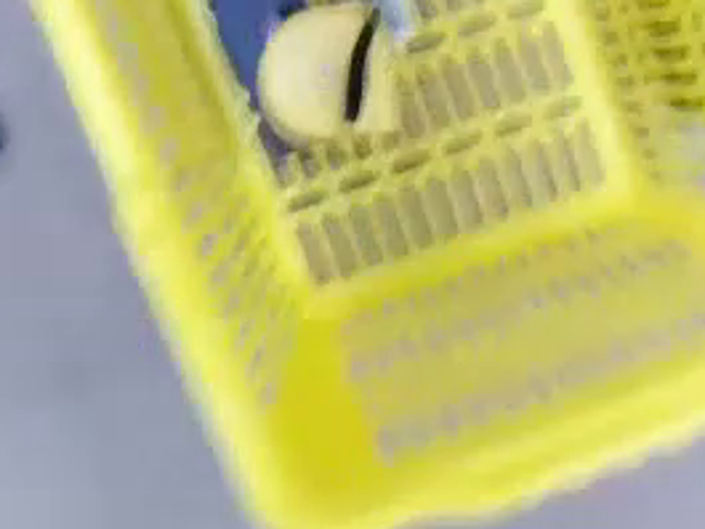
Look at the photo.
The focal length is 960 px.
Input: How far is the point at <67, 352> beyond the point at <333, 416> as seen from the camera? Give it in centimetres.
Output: 11 centimetres.
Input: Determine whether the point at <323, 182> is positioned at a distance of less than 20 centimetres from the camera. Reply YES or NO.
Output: NO.
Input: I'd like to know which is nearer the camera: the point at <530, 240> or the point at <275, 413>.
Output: The point at <275, 413>.
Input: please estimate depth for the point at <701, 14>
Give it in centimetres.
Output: 37 centimetres.
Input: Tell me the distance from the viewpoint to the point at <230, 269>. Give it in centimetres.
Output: 35 centimetres.
